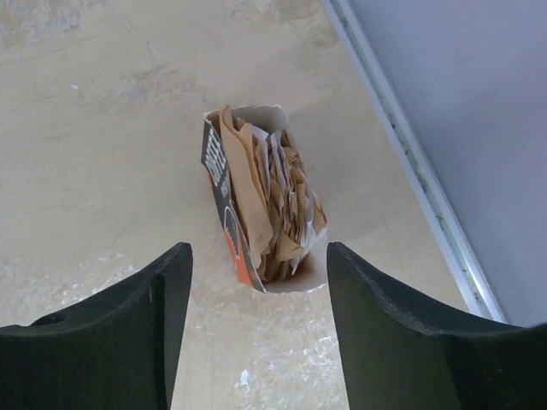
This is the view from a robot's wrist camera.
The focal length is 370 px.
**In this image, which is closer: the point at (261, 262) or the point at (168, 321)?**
the point at (168, 321)

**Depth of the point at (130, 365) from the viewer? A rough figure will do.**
approximately 8 centimetres

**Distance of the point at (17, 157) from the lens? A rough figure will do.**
approximately 38 centimetres

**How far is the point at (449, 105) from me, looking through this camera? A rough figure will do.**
approximately 37 centimetres

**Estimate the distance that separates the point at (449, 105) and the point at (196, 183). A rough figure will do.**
approximately 27 centimetres

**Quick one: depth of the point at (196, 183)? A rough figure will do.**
approximately 39 centimetres

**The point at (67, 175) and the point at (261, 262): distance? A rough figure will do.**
approximately 25 centimetres

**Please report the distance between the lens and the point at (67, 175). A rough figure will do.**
approximately 38 centimetres

